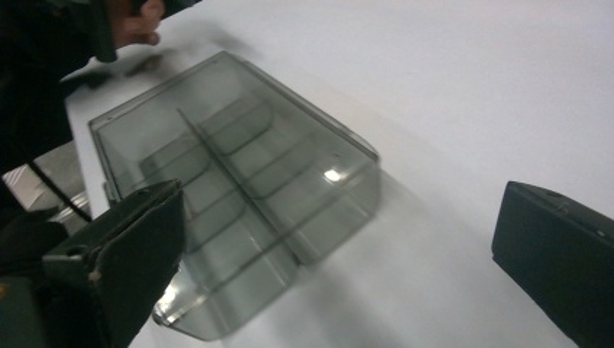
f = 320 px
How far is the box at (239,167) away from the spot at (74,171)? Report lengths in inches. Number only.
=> 56
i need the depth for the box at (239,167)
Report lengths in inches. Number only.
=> 9
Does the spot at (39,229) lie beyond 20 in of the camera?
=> No
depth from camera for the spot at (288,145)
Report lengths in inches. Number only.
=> 10
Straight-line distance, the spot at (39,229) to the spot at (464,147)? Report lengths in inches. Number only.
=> 13
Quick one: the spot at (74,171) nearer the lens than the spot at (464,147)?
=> No
